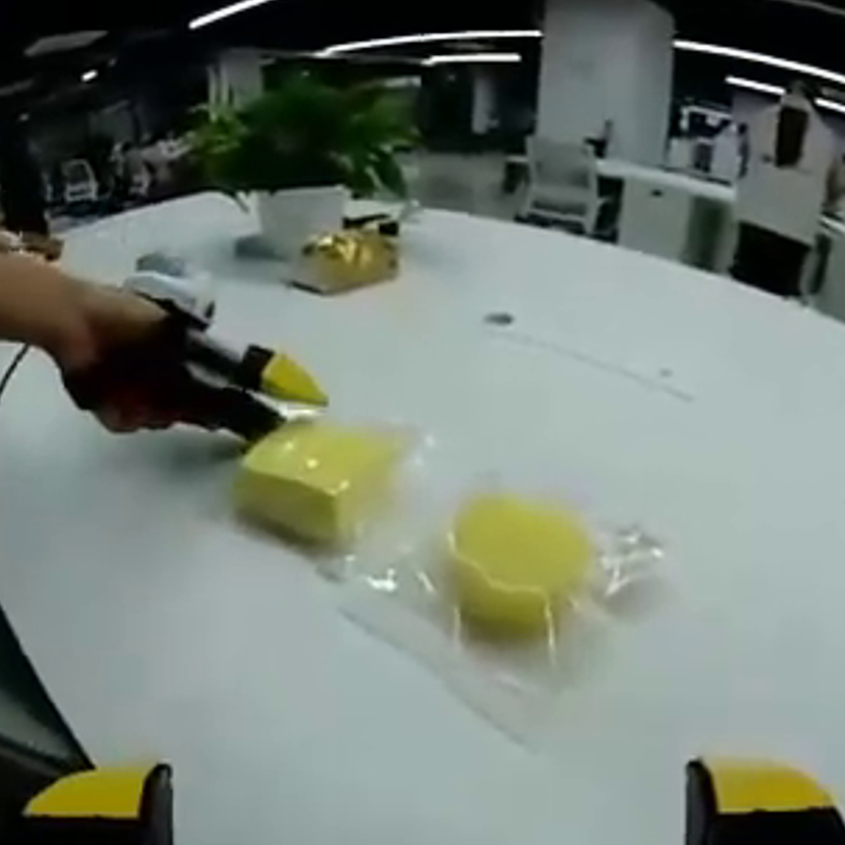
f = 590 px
### in this photo, which way does the round yellow silicone block at pixel (517, 550) have to slide to end up at the potted plant: right or left?
Left

### Is the round yellow silicone block at pixel (517, 550) over 17 centimeters wide?
No

### Looking at the frame, which way is the potted plant from the round yellow silicone block at pixel (517, 550), up or down?
Up

### With the camera as the reference point, is the potted plant farther or closer than the round yellow silicone block at pixel (517, 550)?
Farther

